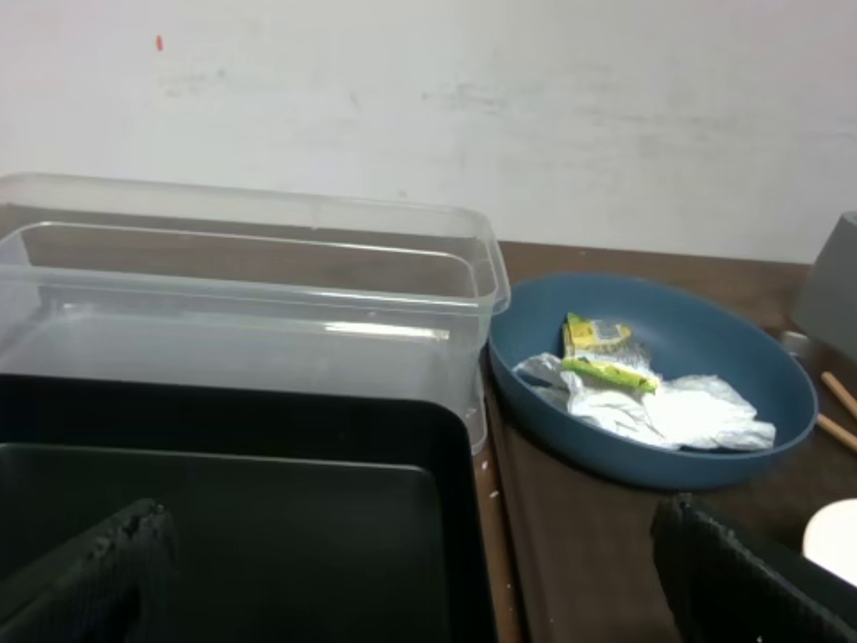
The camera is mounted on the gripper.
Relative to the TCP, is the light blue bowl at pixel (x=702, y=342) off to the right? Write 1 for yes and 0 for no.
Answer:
1
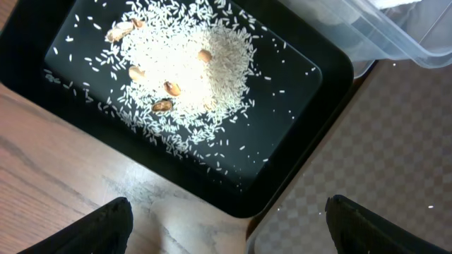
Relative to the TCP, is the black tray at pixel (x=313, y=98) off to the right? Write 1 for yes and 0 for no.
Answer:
1
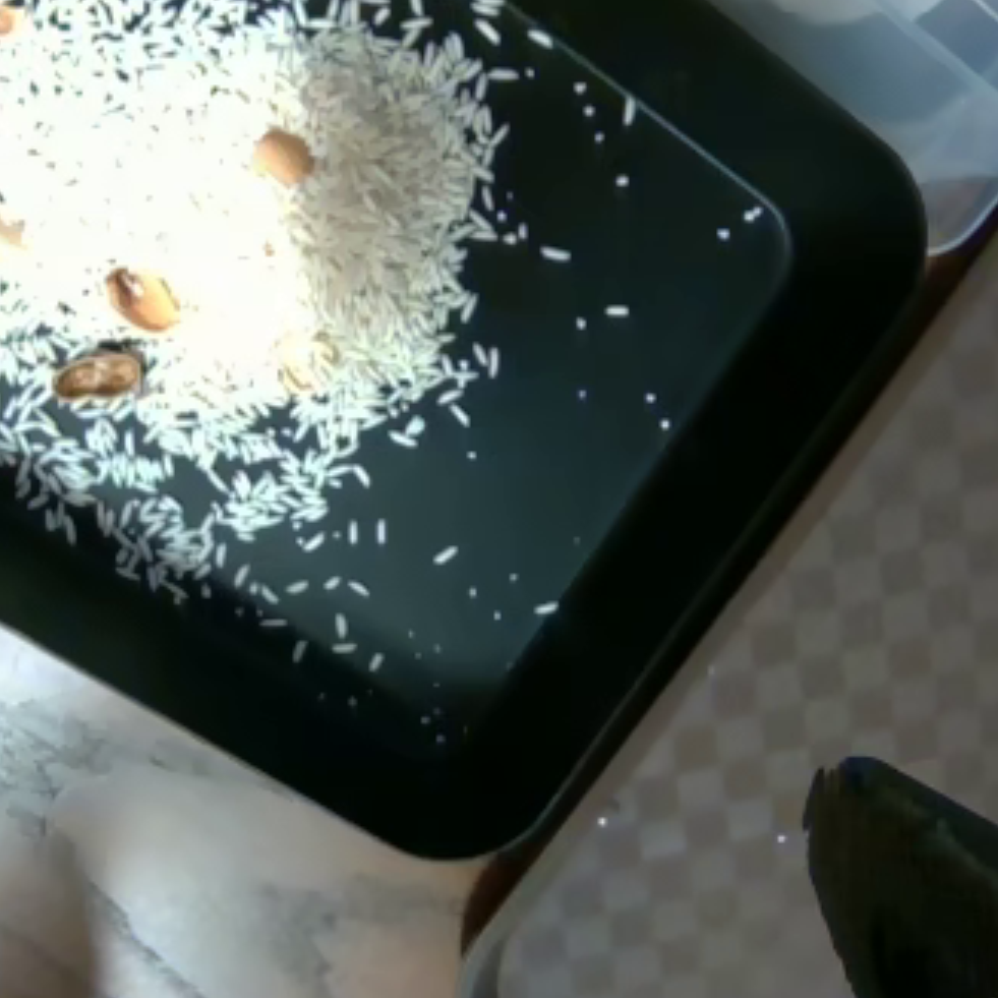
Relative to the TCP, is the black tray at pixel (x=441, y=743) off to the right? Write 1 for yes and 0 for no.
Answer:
1
